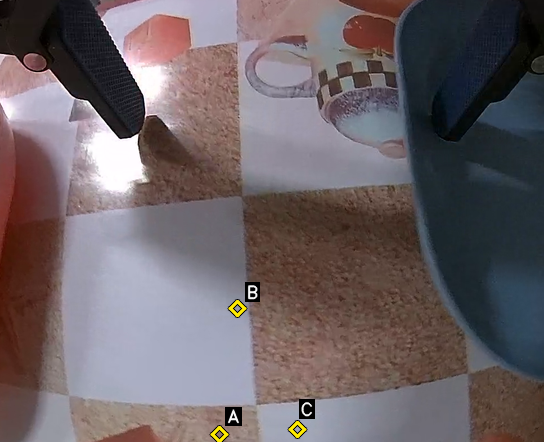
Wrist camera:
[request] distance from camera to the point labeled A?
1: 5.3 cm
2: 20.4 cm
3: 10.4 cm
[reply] 3
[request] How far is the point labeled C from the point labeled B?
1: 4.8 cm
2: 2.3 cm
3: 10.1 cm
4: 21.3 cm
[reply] 1
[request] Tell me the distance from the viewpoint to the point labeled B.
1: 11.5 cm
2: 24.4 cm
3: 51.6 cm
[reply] 1
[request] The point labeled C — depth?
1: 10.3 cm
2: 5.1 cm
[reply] 1
